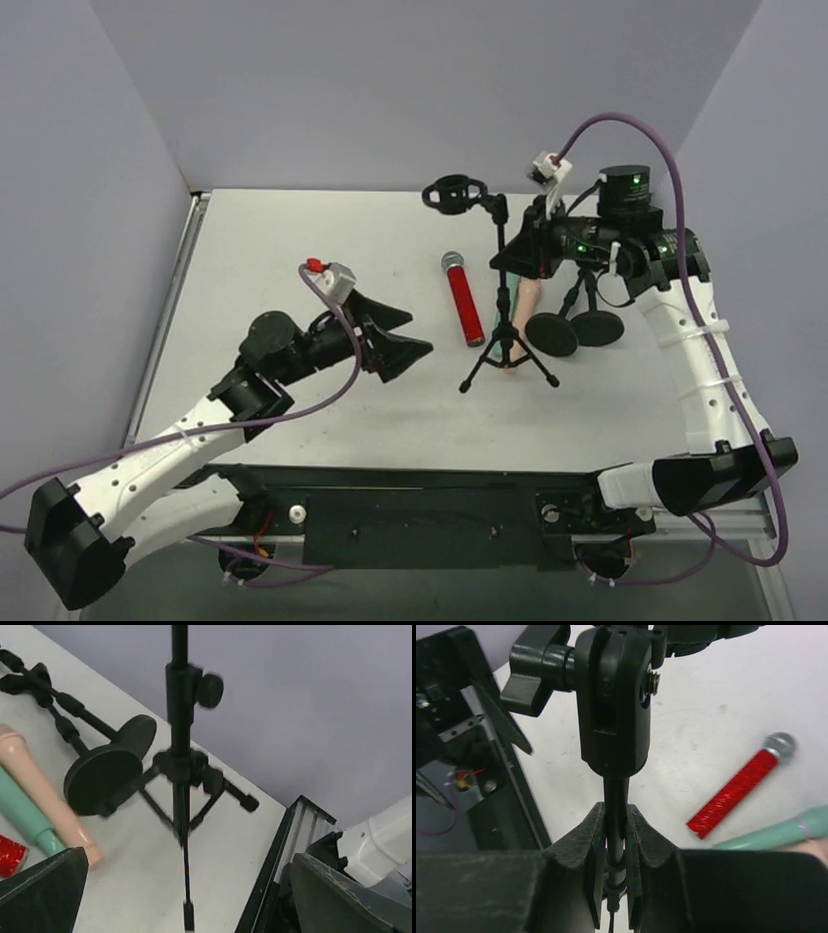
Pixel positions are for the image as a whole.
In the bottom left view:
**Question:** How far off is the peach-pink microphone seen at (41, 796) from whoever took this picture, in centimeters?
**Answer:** 47.4 cm

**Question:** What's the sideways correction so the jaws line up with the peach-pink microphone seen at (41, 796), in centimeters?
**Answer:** 19.4 cm left

